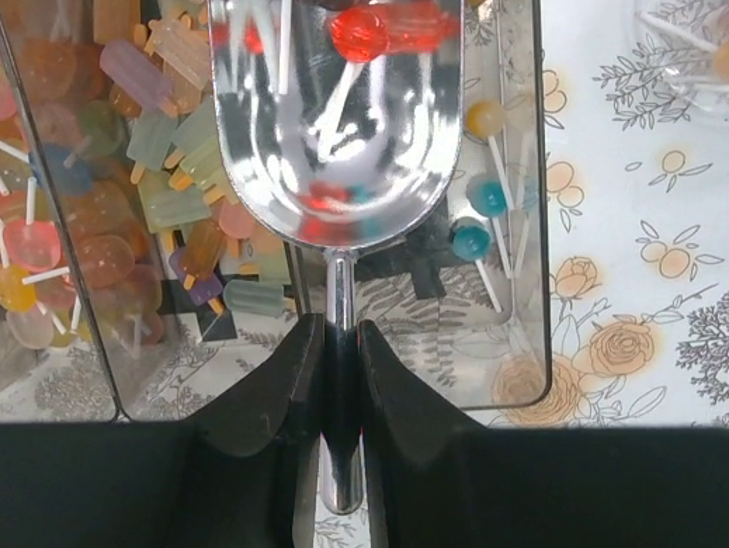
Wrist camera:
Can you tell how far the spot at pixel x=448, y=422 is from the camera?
The camera is 0.081 meters from the spot at pixel x=448, y=422.
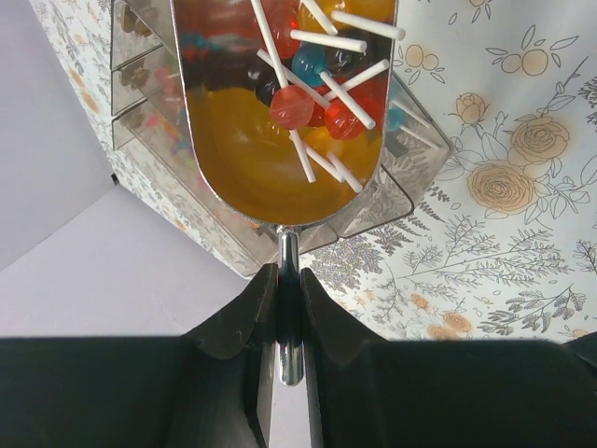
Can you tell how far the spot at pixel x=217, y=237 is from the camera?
The camera is 0.629 meters from the spot at pixel x=217, y=237.
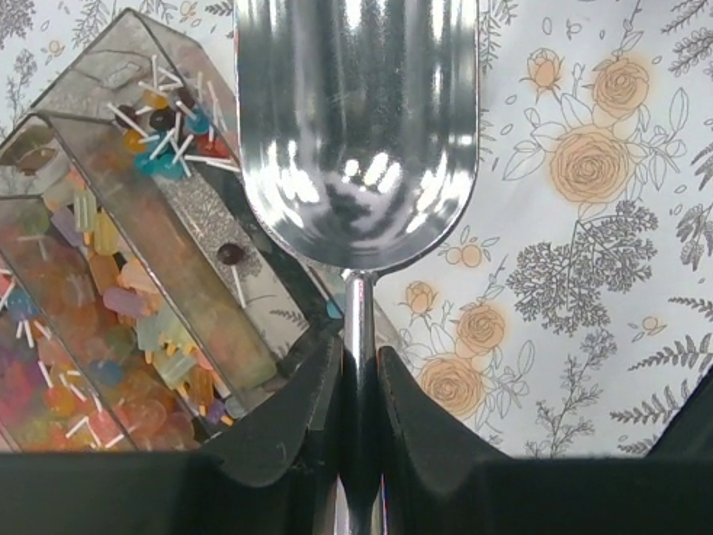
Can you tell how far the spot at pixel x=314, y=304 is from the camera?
The camera is 0.353 meters from the spot at pixel x=314, y=304.
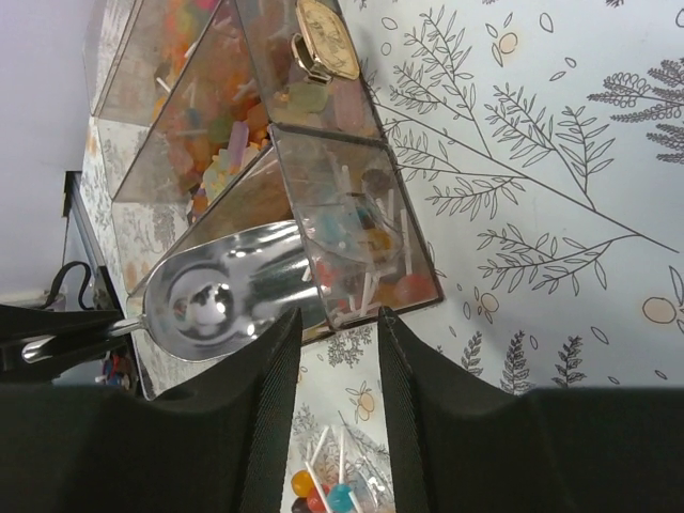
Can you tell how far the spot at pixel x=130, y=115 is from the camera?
The camera is 0.360 meters from the spot at pixel x=130, y=115.
